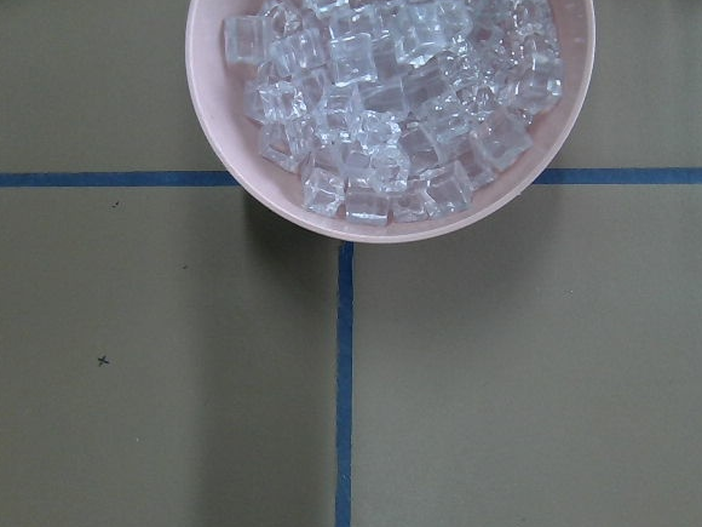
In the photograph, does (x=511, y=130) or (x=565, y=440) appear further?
(x=565, y=440)

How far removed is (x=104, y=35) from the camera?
0.393 metres

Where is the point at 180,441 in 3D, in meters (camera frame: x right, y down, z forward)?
(-0.115, 0.120, 0.381)

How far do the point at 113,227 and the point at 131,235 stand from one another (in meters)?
0.014

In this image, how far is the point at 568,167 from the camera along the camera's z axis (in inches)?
14.19

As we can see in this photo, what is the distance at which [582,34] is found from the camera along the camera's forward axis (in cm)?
27.4

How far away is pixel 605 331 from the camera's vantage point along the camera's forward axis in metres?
0.356

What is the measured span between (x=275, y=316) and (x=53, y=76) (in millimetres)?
231

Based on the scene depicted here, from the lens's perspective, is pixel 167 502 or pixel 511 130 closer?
pixel 511 130

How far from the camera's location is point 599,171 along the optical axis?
35.8 cm

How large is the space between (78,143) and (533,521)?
397 mm

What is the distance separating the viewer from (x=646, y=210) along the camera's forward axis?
355 mm

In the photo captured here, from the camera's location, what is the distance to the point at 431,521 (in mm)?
364

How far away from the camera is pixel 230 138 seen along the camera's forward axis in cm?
30.3

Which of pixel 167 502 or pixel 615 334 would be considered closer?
pixel 615 334

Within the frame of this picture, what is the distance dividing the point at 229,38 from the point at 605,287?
275 mm

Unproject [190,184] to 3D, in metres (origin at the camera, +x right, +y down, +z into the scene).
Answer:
(-0.110, -0.054, 0.385)

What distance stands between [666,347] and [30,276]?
0.428 m

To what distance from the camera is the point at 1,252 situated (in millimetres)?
397

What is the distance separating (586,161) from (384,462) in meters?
0.236

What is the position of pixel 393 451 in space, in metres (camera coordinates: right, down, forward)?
(0.028, 0.123, 0.367)
